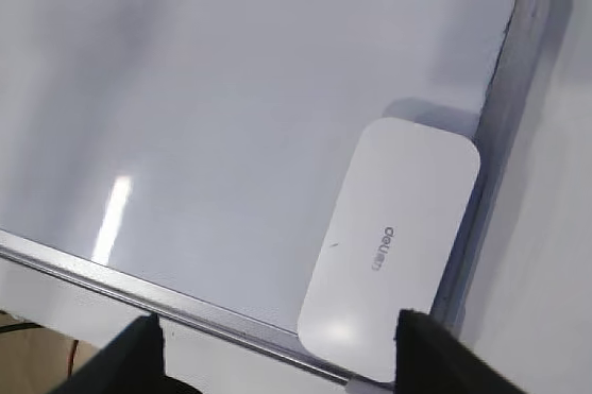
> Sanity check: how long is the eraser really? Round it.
13 cm
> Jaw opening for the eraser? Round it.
6 cm
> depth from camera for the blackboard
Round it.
32 cm
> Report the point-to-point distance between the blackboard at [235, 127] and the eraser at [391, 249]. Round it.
13 cm
